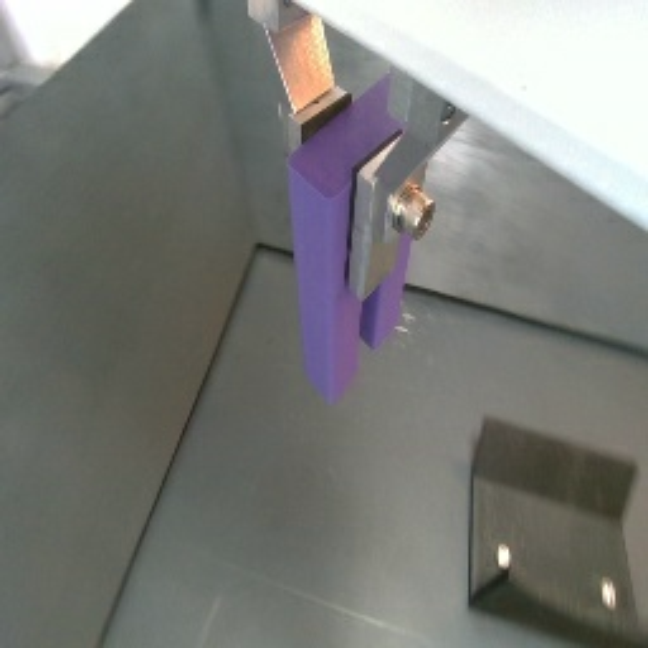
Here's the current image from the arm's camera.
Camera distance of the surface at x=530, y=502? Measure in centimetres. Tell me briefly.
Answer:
In camera coordinates, the surface at x=530, y=502 has a depth of 32.3 cm.
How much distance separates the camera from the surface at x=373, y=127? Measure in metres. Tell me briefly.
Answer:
The estimated depth of the surface at x=373, y=127 from the camera is 0.129 m.
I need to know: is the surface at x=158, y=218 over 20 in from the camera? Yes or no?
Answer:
no
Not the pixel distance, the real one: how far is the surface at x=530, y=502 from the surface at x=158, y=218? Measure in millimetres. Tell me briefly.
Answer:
From the surface at x=530, y=502 to the surface at x=158, y=218 it is 370 mm.
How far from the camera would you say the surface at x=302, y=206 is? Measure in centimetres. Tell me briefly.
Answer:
In this image, the depth of the surface at x=302, y=206 is roughly 12.8 cm.
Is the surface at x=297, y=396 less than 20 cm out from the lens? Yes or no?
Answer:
no
